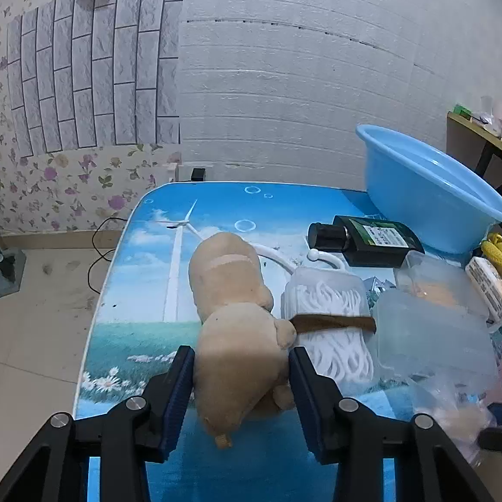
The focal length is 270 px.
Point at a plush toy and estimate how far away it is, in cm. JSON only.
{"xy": [241, 351], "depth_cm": 10.4}
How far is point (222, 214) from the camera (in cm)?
27.3
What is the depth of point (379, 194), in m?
0.28
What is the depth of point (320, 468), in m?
0.12
